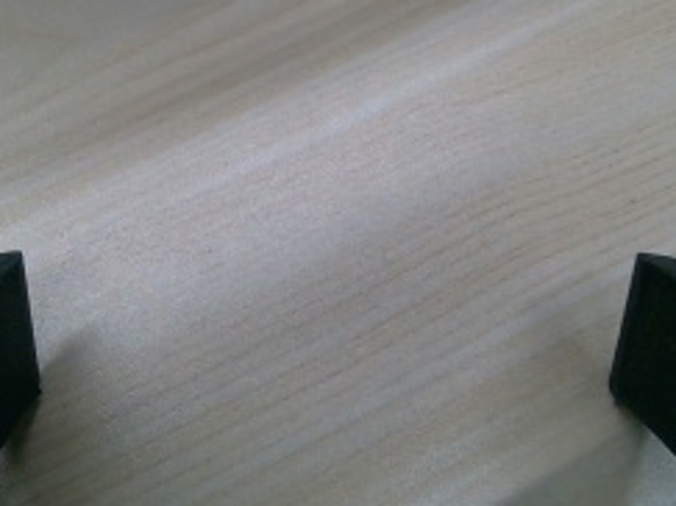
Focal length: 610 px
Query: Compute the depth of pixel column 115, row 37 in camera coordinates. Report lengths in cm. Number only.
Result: 16.7
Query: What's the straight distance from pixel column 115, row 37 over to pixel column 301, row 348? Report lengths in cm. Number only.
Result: 10.5
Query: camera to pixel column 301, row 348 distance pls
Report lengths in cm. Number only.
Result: 13.5
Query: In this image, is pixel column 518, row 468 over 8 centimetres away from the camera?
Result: yes
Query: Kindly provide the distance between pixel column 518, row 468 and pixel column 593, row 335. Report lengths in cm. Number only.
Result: 3.6
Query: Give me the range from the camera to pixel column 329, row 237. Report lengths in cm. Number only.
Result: 14.7
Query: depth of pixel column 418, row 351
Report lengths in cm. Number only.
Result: 13.8
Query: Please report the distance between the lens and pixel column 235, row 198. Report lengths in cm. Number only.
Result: 14.8
